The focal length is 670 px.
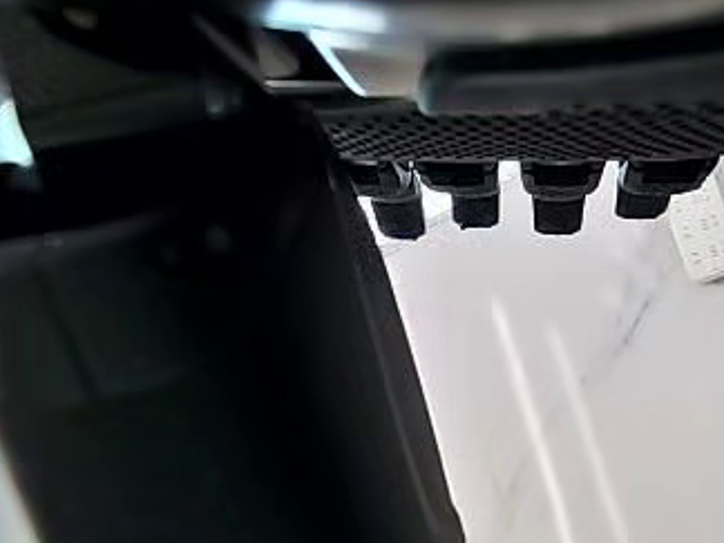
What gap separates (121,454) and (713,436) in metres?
0.861

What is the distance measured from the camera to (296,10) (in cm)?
5.1

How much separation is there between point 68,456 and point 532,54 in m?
0.043

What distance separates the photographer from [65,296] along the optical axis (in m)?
0.048

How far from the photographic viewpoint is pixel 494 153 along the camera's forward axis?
3.62 inches

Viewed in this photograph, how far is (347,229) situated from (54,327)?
0.85 inches

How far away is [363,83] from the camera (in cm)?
6.0

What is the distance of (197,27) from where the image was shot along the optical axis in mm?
52

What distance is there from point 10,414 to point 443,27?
0.039m

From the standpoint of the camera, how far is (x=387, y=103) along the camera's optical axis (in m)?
0.064

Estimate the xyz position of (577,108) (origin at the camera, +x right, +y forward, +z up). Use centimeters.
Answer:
(1.9, 5.9, 1.4)

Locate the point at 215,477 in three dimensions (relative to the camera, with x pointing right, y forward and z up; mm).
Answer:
(-11, 52, -15)

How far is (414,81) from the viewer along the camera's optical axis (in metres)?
0.056

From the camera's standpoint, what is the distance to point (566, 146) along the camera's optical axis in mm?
87

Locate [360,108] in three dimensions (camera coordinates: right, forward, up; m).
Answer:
(0.000, 0.066, 0.015)

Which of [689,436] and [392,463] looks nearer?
[392,463]

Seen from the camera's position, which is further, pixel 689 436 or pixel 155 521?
pixel 689 436

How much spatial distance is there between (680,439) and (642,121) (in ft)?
2.757

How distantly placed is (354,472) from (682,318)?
2.916 feet

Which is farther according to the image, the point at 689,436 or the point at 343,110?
the point at 689,436

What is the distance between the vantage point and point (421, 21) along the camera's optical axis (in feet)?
0.166
